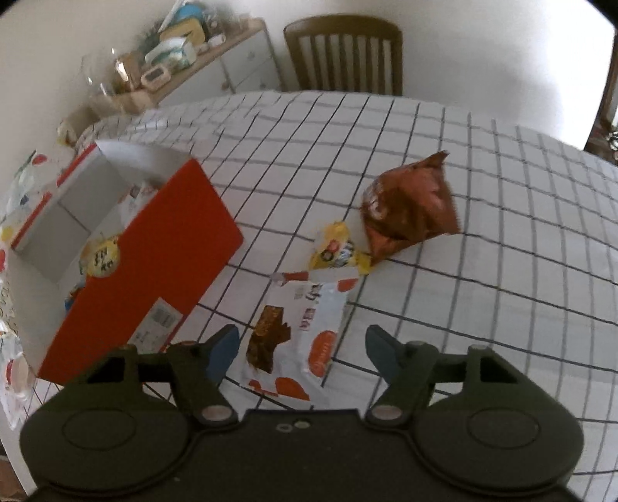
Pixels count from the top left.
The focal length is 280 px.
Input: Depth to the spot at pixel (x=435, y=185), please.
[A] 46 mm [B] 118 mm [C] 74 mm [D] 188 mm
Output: [D]
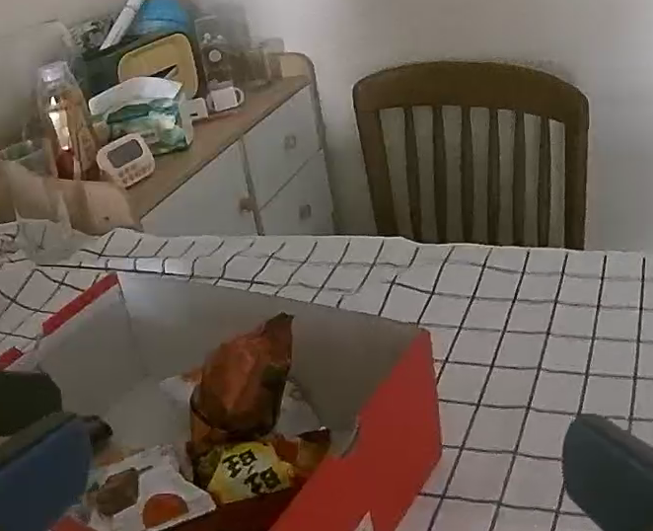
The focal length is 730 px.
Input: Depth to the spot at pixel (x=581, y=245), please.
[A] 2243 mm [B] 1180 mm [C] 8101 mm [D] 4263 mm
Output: [B]
